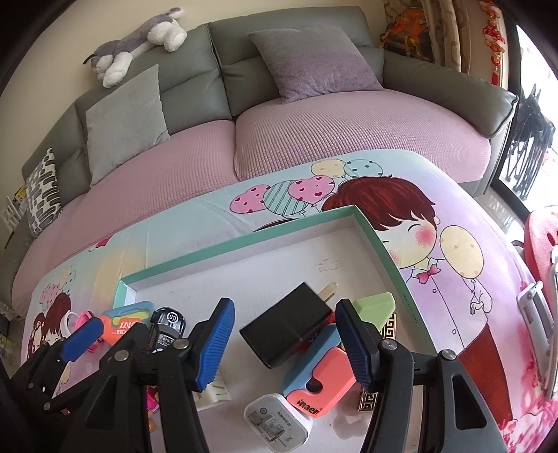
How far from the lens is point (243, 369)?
6.14 inches

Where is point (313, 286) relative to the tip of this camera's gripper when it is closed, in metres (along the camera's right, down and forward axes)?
(0.027, 0.000, 0.062)

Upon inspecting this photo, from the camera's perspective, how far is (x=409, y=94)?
554 millimetres

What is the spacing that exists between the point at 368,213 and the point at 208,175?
1.057 ft

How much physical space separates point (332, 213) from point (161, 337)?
196 mm

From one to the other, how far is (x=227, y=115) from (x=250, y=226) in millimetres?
717

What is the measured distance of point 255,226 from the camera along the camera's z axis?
0.253 m

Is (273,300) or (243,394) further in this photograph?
(273,300)

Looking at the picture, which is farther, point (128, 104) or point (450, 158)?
point (128, 104)

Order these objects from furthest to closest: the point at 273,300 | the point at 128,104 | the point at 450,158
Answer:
1. the point at 128,104
2. the point at 450,158
3. the point at 273,300

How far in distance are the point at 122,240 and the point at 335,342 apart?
373 millimetres

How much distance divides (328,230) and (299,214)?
0.046 meters

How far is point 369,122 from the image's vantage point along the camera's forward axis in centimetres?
39.9

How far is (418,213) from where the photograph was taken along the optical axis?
0.691ft

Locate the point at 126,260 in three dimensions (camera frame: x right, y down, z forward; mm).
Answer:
(-243, 21, 268)

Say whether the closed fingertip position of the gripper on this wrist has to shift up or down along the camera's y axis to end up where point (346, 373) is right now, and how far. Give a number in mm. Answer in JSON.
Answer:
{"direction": "down", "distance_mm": 46}

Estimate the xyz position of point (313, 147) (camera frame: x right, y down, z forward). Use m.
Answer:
(0.058, -0.189, 0.376)

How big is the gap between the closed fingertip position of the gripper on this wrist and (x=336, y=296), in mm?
69

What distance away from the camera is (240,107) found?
0.713 meters

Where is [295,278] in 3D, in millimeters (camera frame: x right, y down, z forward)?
(12, 30, 200)

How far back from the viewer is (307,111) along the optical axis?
1.594 feet

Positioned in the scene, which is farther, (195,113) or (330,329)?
(195,113)

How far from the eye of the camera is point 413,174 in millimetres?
259

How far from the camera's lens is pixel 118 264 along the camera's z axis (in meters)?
0.266

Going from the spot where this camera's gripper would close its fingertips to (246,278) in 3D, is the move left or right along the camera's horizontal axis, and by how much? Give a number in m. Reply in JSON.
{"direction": "left", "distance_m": 0.038}

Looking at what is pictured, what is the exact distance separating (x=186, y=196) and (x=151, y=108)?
536mm

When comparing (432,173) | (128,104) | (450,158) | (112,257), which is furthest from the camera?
(128,104)
